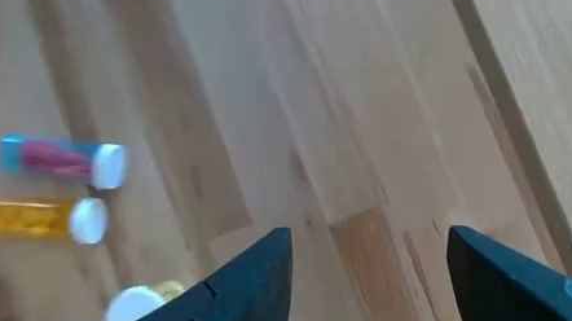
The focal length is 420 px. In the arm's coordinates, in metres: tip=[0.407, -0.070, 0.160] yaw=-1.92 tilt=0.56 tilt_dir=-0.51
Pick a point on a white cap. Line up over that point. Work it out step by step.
White cap: pixel (88, 215)
Spot straight below the gripper: (327, 247)
Error right in the picture ≈ -0.138 m
Error up in the picture ≈ 0.017 m
Picture right, in the arm's axes = (cos(yaw), sin(yaw)) = (cos(-1.92), sin(-1.92)) = (-0.342, -0.940)
Picture up, in the arm's axes = (-sin(yaw), cos(yaw)) = (0.940, -0.342)
Move = error right × picture right + error up × picture up = -0.138 × (-0.342, -0.940) + 0.017 × (0.940, -0.342) = (0.063, 0.124) m
Target = tip + move = (0.407, -0.070) + (0.063, 0.124) = (0.470, 0.054) m
Length of the move = √(0.063² + 0.124²) = 0.139 m
Lined up before the move (within 0.02 m)? 0.139 ≥ 0.02, so no
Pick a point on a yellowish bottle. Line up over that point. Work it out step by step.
Yellowish bottle: pixel (34, 218)
Spot straight below the gripper: (327, 247)
Error right in the picture ≈ -0.173 m
Error up in the picture ≈ 0.015 m
Picture right, in the arm's axes = (cos(yaw), sin(yaw)) = (cos(-1.92), sin(-1.92)) = (-0.342, -0.940)
Picture up, in the arm's axes = (-sin(yaw), cos(yaw)) = (0.940, -0.342)
Move = error right × picture right + error up × picture up = -0.173 × (-0.342, -0.940) + 0.015 × (0.940, -0.342) = (0.073, 0.157) m
Target = tip + move = (0.407, -0.070) + (0.073, 0.157) = (0.480, 0.087) m
Length of the move = √(0.073² + 0.157²) = 0.173 m
Lined up before the move (within 0.02 m)? 0.173 ≥ 0.02, so no
